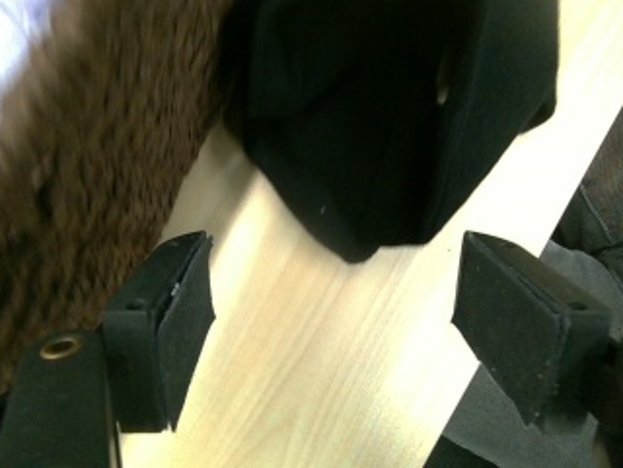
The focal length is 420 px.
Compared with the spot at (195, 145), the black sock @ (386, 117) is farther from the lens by 26 mm.
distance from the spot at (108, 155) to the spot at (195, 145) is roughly 75 mm
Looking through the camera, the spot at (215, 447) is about 192 mm away.
